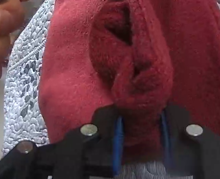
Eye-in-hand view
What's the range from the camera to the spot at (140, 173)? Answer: 19 centimeters
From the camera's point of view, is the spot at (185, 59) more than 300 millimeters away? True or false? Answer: false
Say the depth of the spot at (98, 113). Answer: 10 centimeters
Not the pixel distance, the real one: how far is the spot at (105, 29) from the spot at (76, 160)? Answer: 9 centimeters
